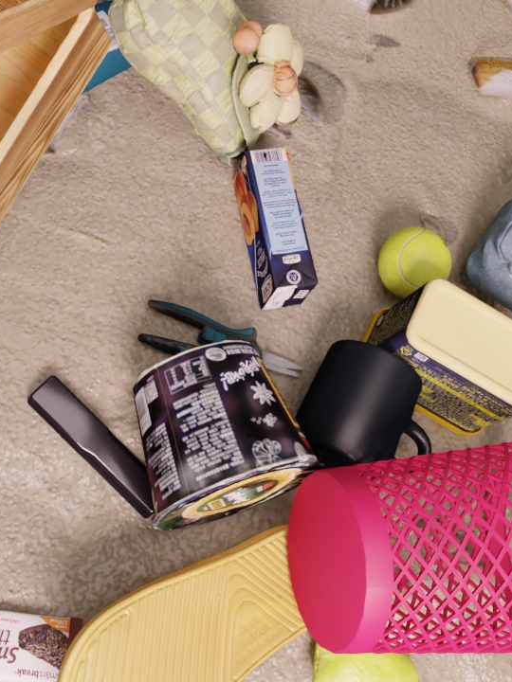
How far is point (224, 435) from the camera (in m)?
0.615
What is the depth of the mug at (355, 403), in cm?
72.7
